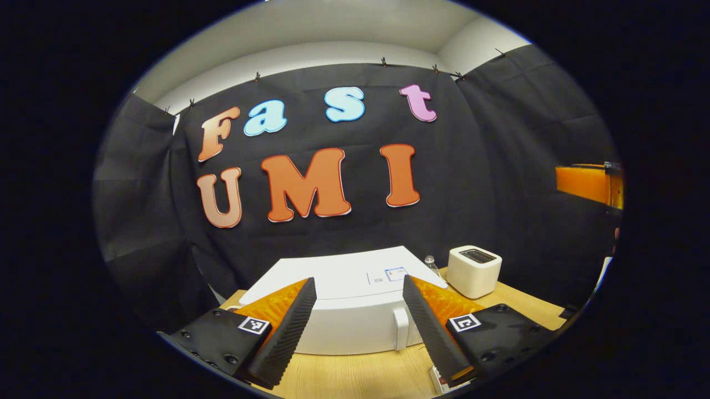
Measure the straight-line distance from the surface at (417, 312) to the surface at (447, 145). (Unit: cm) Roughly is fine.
They're about 86 centimeters apart.

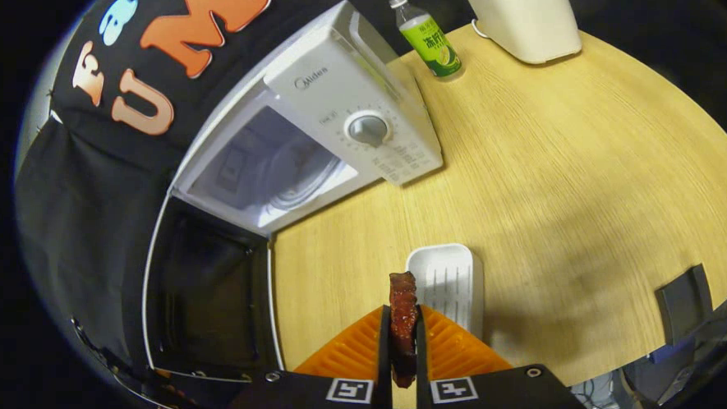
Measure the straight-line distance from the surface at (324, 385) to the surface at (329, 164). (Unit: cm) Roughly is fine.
They're about 39 centimeters apart.

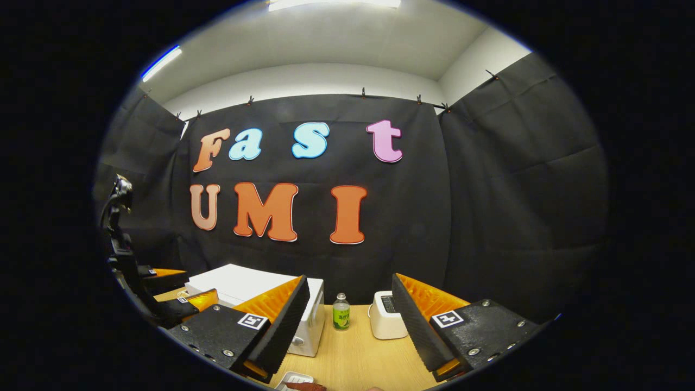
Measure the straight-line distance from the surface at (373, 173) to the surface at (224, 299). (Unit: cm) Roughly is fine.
They're about 82 centimeters apart.

